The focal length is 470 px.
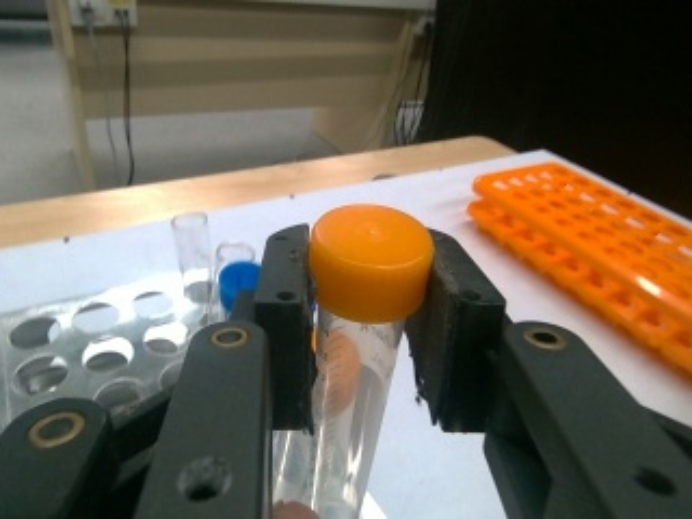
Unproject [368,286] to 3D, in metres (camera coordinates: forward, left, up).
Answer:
(0.087, -0.004, -0.005)

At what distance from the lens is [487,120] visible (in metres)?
1.48

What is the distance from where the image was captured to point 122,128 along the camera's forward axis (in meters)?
1.42

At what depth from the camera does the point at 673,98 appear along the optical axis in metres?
1.04

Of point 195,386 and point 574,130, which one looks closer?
point 195,386

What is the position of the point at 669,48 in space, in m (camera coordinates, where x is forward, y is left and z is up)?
(1.030, -0.672, 0.440)

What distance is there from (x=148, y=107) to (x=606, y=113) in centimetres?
127.4

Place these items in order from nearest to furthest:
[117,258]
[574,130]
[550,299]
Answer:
[117,258] < [550,299] < [574,130]

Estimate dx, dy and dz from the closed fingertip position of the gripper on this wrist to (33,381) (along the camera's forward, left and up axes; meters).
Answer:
(0.048, 0.113, -0.042)

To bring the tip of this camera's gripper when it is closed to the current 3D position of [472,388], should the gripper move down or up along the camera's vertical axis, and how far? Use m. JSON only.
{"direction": "down", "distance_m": 0.021}

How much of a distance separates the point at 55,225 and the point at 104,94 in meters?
1.14

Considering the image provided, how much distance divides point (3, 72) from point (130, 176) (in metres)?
1.73

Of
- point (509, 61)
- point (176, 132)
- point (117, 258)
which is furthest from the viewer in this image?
point (176, 132)

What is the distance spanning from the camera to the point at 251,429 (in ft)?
0.18

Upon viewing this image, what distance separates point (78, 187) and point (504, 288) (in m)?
1.69

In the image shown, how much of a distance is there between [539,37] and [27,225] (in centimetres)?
131.0

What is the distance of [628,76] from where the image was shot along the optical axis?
3.642ft

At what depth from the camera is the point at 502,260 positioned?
416 millimetres

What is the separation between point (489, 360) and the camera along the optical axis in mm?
82

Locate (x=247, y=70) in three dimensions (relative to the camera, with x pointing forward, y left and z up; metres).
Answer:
(1.536, 0.328, 0.629)

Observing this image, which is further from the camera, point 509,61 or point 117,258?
point 509,61

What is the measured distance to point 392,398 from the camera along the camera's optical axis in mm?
276

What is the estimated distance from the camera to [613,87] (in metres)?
1.15

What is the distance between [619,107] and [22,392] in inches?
51.30

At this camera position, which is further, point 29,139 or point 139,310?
point 29,139

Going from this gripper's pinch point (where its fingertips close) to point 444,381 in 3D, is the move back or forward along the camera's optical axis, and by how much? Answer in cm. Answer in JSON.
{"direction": "back", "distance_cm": 2.6}

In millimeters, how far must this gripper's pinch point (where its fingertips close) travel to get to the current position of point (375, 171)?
476
